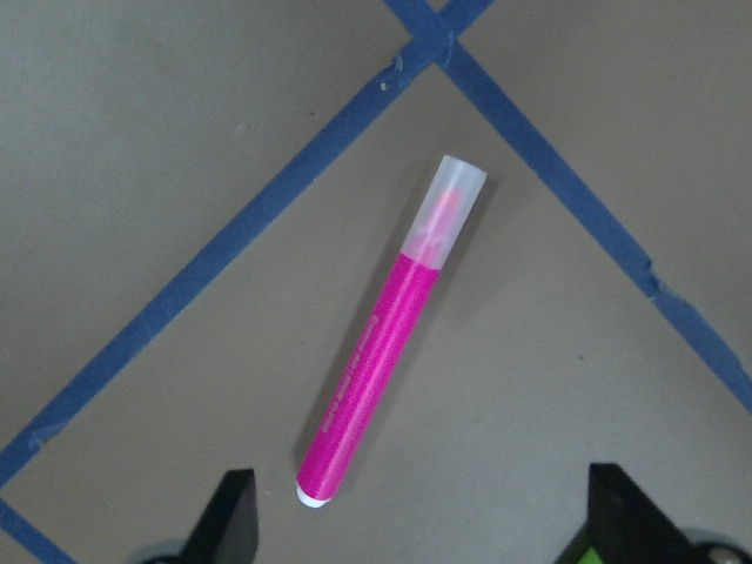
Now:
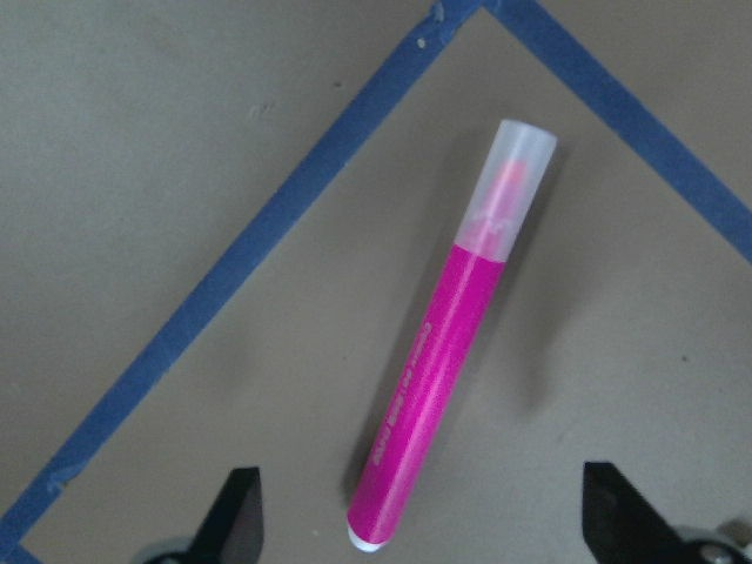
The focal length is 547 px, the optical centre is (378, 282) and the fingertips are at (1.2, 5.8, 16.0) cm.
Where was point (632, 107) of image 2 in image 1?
[548, 153]
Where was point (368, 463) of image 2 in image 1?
[318, 432]
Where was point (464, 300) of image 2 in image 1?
[406, 298]
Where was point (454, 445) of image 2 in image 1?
[391, 419]
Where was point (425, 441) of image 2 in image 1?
[368, 413]
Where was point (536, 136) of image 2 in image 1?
[470, 171]
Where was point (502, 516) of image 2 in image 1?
[428, 482]
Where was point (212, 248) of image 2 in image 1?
[195, 241]
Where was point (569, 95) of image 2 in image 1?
[499, 139]
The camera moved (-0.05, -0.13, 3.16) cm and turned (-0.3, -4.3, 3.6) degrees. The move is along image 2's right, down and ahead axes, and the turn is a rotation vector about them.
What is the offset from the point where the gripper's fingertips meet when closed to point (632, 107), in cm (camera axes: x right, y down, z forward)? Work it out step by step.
Same point in image 1: (548, 153)
Lens distortion: small
With the camera's turn undone = (548, 153) rotated by (0.3, 4.3, -3.6) degrees = (586, 135)
Parallax in x = 586 - 632 = -46 px
Pixels from centre = 586 - 378 = 208 px
Depth = (focal length × move right - pixels from centre × move ahead) / parallax = (547 × (-0.05) - 208 × 3.16) / (-46) = (-27.35 - 657.28) / (-46) = -684.63 / (-46) = 14.9 cm
Right of the camera = (x - centre x) × depth / focal length = (632 - 378) × 14.9 / 547 = 6.9 cm
Down from the camera = (y - centre y) × depth / focal length = (107 - 282) × 14.9 / 547 = -4.8 cm
Offset = (right, down, depth) - fingertips = (6.9, -4.8, 14.9) - (1.2, 5.8, 16.0) = (5.7, -10.6, -1.1) cm
Between the fingers? no
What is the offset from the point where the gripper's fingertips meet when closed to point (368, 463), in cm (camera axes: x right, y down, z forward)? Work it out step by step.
Same point in image 1: (318, 432)
Lens distortion: small
With the camera's turn undone = (318, 432) rotated by (0.3, 4.3, -3.6) degrees = (369, 430)
Parallax in y = 430 - 463 = -33 px
Pixels from centre = 430 - 282 = 148 px
Depth = (focal length × move down - pixels from centre × move ahead) / parallax = (547 × (-0.13) - 148 × 3.16) / (-33) = (-71.11 - 467.68) / (-33) = -538.79 / (-33) = 16.3 cm
Right of the camera = (x - centre x) × depth / focal length = (368 - 378) × 16.3 / 547 = -0.3 cm
Down from the camera = (y - centre y) × depth / focal length = (463 - 282) × 16.3 / 547 = 5.4 cm
Offset = (right, down, depth) - fingertips = (-0.3, 5.4, 16.3) - (1.2, 5.8, 16.0) = (-1.5, -0.4, 0.3) cm
Between the fingers? yes
